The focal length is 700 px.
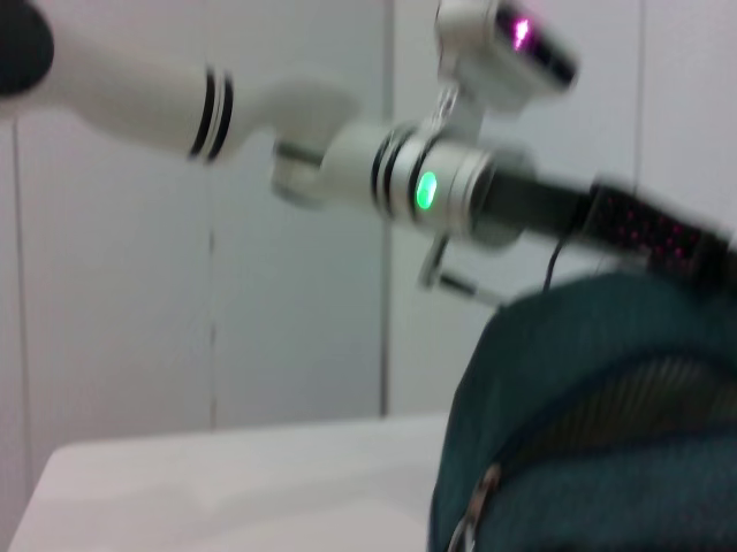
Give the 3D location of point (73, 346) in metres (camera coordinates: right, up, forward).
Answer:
(-0.600, -0.136, 1.392)

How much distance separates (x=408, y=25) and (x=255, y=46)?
28.7 cm

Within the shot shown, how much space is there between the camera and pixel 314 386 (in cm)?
151.2

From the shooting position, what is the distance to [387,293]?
4.838ft

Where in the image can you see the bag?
(599, 427)

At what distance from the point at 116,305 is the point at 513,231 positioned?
1.164 meters

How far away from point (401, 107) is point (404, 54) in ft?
0.309

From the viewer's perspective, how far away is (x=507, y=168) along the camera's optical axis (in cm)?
37.8

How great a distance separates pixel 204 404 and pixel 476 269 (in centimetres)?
72.2

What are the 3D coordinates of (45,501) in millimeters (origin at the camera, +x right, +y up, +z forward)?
(-264, -179, 563)

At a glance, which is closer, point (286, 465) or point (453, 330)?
point (286, 465)

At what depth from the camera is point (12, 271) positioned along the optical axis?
1344 millimetres

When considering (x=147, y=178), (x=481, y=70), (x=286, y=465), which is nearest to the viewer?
(x=481, y=70)

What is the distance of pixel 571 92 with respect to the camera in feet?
2.612

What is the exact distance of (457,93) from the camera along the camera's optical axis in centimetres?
42.4

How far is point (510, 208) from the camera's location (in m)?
0.376

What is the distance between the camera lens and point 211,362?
145.5 centimetres

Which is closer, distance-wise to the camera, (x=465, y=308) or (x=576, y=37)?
(x=576, y=37)
